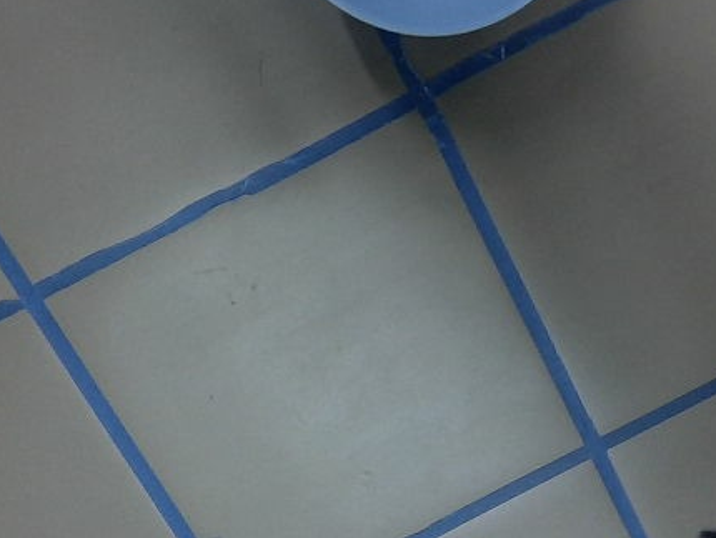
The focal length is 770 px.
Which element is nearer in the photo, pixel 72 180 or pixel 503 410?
pixel 72 180

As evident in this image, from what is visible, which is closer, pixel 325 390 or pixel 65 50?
pixel 65 50

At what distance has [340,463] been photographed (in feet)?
1.496

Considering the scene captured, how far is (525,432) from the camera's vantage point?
0.458 meters

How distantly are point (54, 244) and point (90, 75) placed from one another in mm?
92

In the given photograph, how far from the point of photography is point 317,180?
42.5 cm

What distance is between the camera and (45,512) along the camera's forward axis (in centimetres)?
45.3

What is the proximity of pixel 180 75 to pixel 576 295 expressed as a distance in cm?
25.2

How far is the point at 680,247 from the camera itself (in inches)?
17.37

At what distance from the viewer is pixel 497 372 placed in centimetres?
45.0

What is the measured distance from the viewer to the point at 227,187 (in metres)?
0.424

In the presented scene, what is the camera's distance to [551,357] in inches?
17.73

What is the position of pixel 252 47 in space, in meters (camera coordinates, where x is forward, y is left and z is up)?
(0.411, 0.055, 0.116)

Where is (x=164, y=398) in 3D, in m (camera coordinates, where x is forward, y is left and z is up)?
(0.444, 0.110, -0.074)

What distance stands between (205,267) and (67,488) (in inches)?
6.03

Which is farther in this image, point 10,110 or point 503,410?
point 503,410

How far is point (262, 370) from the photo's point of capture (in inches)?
17.46

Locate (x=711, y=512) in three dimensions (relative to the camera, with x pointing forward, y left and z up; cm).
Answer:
(47.3, -22.2, -15.3)

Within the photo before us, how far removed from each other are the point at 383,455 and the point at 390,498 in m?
0.028

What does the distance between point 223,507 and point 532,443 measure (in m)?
0.187

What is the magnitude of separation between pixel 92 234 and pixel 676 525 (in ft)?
1.281
